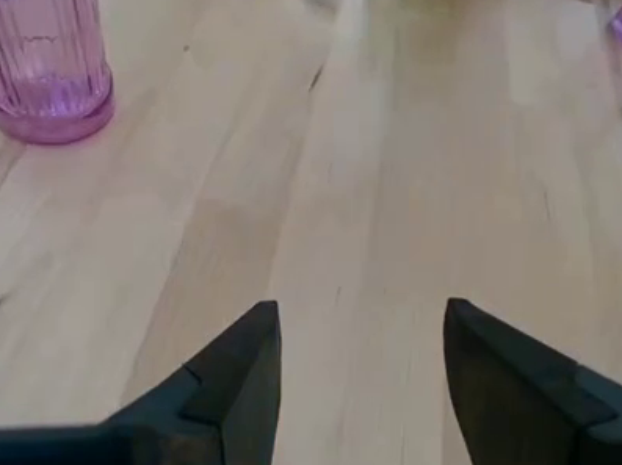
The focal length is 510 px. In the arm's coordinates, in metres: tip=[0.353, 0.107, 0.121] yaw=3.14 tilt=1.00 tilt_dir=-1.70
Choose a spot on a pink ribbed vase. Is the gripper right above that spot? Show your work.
Pink ribbed vase: pixel (24, 0)
Going straight down, the gripper lands at: (274, 462)
Offset right in the image ≈ -0.125 m
Offset up in the image ≈ 0.157 m
Image right, in the arm's axes = (cos(yaw), sin(yaw)) = (cos(3.14), sin(3.14)) = (-1.000, 0.002)
Image up, in the arm's axes = (-sin(yaw), cos(yaw)) = (-0.002, -1.000)
Move = offset right * image right + offset up * image up = -0.125 * (-1.000, 0.002) + 0.157 * (-0.002, -1.000) = (0.125, -0.157) m
Target = tip + move = (0.353, 0.107) + (0.125, -0.157) = (0.478, -0.050) m
Length of the move = sqrt(0.125^2 + (-0.157)^2) = 0.201 m
Lined up (within 0.02 m)? 0.201 >= 0.02, so no
